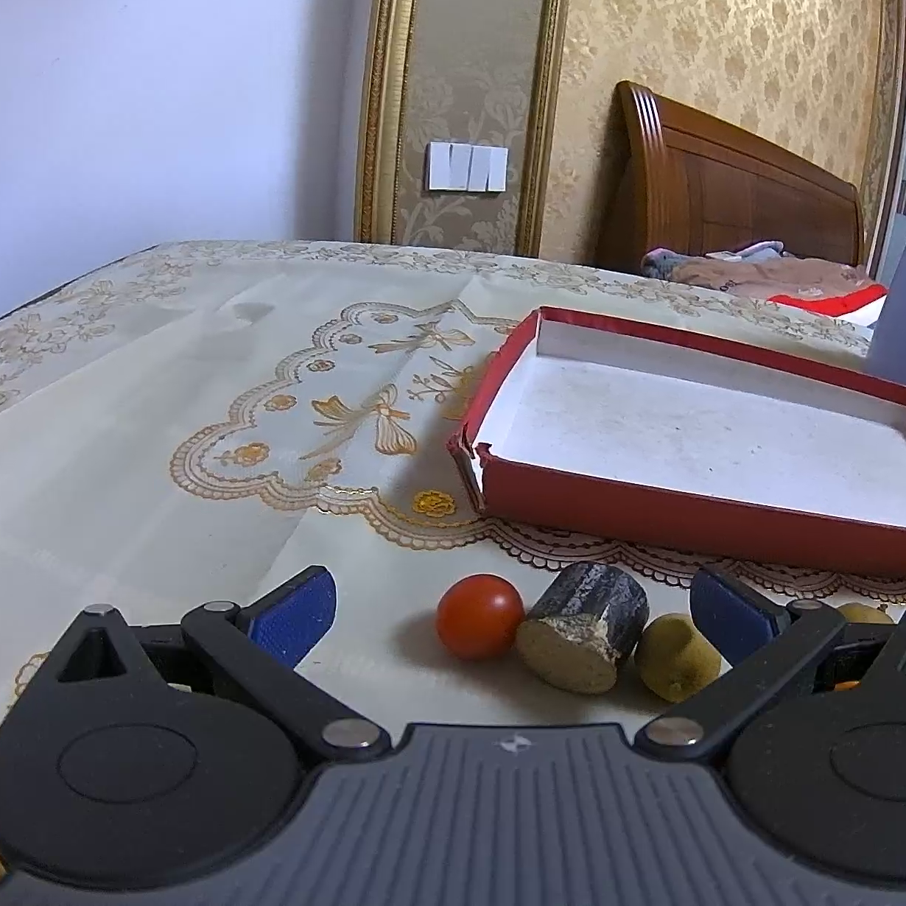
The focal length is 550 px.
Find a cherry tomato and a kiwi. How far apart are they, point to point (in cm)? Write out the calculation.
Cherry tomato: at (480, 611), depth ≈ 15.8 cm
Kiwi: at (676, 661), depth ≈ 15.0 cm
Offset across the image ≈ 6.0 cm
Depth offset = 15.8 - 15.0 = 0.8 cm
Total distance = √(offset across the image² + depth offset²) = √(6.0² + 0.8²) = 6.1 cm
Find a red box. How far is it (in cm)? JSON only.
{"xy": [599, 425], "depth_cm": 30.4}
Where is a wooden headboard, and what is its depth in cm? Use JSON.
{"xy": [701, 185], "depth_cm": 128.8}
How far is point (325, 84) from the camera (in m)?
0.773
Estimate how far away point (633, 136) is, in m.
1.115
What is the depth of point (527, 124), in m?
0.967
